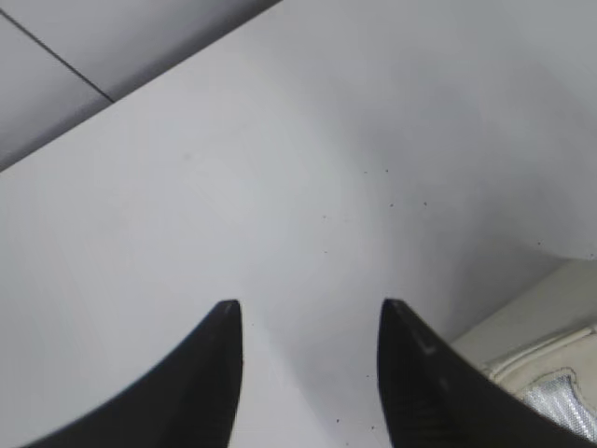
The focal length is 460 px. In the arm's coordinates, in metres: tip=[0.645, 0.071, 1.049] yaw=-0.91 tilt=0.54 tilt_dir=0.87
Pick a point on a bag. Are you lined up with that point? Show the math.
Bag: pixel (547, 369)
Where the gripper would land: (340, 296)
Offset right in the picture ~ 0.110 m
Offset up in the picture ~ -0.031 m
Picture right, in the arm's axes = (cos(yaw), sin(yaw)) = (cos(-0.91), sin(-0.91)) = (0.614, -0.790)
Picture up, in the arm's axes = (-sin(yaw), cos(yaw)) = (0.790, 0.614)
Move = offset right * picture right + offset up * picture up = 0.110 * (0.614, -0.790) + (-0.031) * (0.790, 0.614) = (0.043, -0.106) m
New position = tip + move = (0.645, 0.071) + (0.043, -0.106) = (0.688, -0.035) m
Length of the move = sqrt(0.043**2 + (-0.106)**2) = 0.114 m
Lined up (within 0.02 m)? 0.114 >= 0.02, so no
